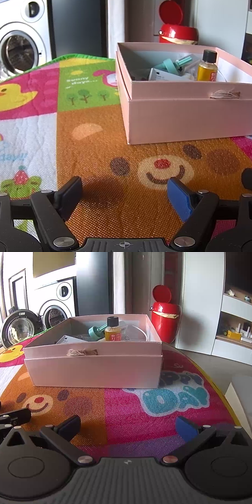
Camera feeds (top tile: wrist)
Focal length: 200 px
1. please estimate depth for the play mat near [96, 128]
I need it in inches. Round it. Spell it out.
nine inches
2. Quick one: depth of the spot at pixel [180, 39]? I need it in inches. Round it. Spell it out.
forty-three inches
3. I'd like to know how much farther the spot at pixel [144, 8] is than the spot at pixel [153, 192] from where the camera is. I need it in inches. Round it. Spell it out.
forty-two inches
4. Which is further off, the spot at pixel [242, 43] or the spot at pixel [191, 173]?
the spot at pixel [242, 43]
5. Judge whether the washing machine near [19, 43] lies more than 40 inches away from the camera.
yep
